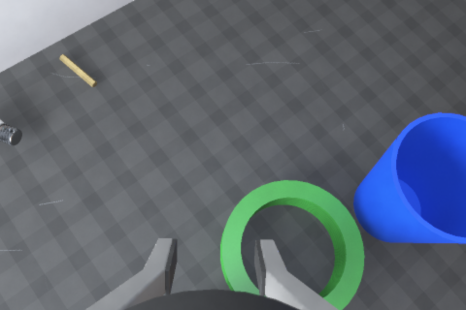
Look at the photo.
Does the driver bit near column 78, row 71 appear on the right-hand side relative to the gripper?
No.

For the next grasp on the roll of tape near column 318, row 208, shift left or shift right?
right

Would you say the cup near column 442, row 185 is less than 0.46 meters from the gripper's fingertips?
Yes.

